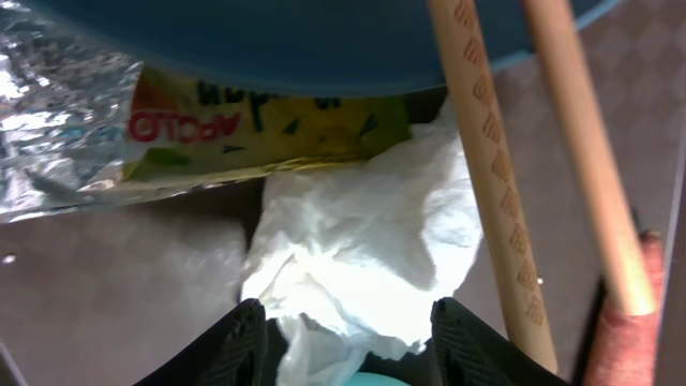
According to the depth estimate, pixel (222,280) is 125 millimeters from the camera.
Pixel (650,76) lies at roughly 134 millimeters from the camera.
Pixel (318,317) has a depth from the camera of 120 millimeters.
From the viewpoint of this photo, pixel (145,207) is 113 millimeters away.
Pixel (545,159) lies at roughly 136 millimeters from the camera.
